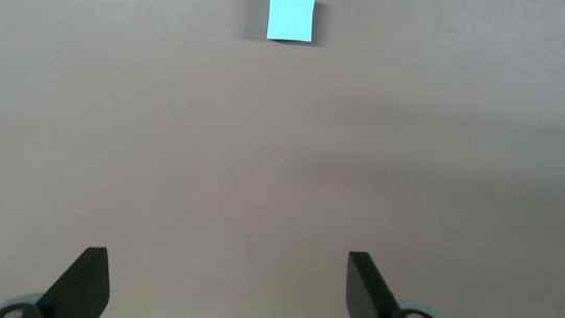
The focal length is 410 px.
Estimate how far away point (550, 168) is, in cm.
61.5
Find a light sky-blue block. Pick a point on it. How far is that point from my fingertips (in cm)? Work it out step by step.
Where the fingertips would meet: at (228, 274), depth ≈ 16.4 cm
Light sky-blue block: at (290, 11), depth ≈ 53.0 cm
Forward = object depth − fingertip depth = 53.0 − 16.4 = 36.6 cm
Right of the fingertips ≈ 5.9 cm
Down from the fingertips ≈ -20.6 cm
Total distance = √(forward² + right² + down²) = √(36.6² + 5.9² + (-20.6)²) = 42.4 cm
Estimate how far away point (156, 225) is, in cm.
66.3
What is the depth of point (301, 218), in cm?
64.9
